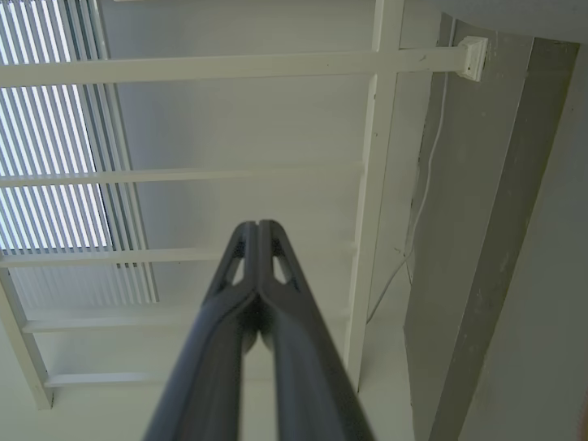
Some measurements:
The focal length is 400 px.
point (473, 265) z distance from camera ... 0.772 m
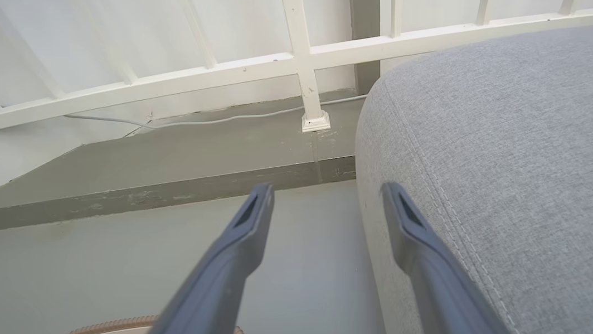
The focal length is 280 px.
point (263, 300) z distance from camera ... 0.461 m
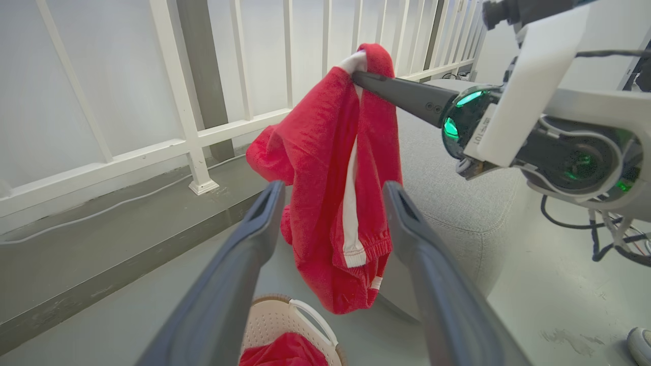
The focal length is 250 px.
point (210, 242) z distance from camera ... 0.710 m
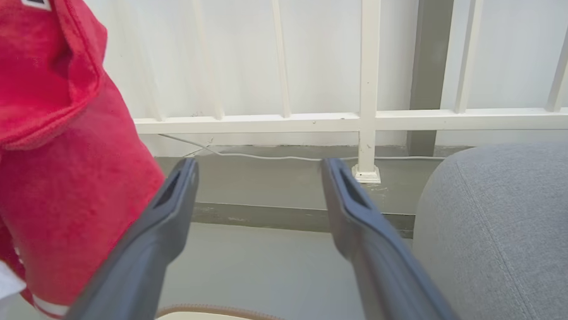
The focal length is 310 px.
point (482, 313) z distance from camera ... 0.309 m
